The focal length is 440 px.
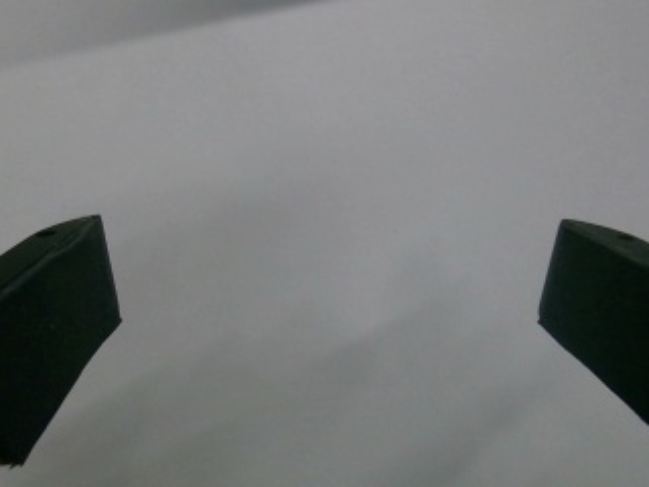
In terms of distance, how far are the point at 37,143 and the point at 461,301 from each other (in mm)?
158

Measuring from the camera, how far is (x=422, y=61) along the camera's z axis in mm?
220

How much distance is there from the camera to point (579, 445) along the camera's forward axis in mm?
125

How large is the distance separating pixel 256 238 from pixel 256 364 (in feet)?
0.138

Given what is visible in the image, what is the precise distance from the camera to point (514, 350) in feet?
0.449

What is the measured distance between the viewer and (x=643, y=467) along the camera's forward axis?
125 millimetres

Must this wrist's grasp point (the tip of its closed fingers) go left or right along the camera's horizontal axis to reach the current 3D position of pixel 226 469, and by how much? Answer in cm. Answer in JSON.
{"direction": "left", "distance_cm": 2.8}

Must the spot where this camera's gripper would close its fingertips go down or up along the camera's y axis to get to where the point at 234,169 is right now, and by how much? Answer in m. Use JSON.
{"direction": "up", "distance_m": 0.029}

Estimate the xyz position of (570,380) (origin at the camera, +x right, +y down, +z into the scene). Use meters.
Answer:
(0.073, 0.041, 0.135)

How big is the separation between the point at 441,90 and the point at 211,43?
0.360 feet

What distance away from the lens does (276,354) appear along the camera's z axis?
0.412ft

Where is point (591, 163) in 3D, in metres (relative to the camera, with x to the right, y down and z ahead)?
(0.114, -0.034, 0.195)

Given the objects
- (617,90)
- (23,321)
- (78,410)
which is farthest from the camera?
(617,90)

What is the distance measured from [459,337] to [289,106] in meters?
0.115

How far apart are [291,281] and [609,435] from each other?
0.331ft

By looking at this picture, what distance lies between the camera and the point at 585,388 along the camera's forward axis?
0.135 meters

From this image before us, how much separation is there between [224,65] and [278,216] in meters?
0.088

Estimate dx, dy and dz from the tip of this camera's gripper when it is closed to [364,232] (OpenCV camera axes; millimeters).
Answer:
(10, -6, 42)

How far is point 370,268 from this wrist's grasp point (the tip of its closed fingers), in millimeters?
37

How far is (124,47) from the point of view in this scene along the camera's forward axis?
19.2cm

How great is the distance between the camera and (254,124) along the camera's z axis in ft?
0.579

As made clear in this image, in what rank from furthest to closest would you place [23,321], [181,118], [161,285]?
[181,118] → [161,285] → [23,321]

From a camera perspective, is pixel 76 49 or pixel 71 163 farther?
pixel 76 49

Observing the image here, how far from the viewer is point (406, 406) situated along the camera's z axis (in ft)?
0.396

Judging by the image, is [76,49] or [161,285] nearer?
[161,285]

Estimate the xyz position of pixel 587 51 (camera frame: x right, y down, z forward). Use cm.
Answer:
(14.3, -10.5, 24.8)

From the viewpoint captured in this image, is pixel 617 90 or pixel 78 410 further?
pixel 617 90
